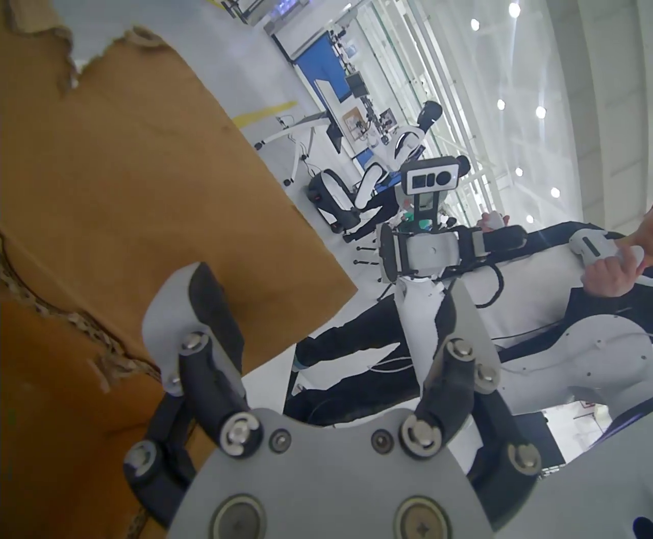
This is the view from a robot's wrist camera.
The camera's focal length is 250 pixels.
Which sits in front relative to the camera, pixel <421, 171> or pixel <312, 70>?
pixel <421, 171>

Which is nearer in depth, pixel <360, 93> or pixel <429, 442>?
pixel <429, 442>

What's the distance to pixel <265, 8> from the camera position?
about 3.46 meters

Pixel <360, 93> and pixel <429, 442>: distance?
about 5.03 meters

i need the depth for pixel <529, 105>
about 3.90 meters

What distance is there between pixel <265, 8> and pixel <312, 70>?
about 1.13 meters

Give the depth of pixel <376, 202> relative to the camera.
about 2.70 meters

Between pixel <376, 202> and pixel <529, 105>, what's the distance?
about 3.83 meters

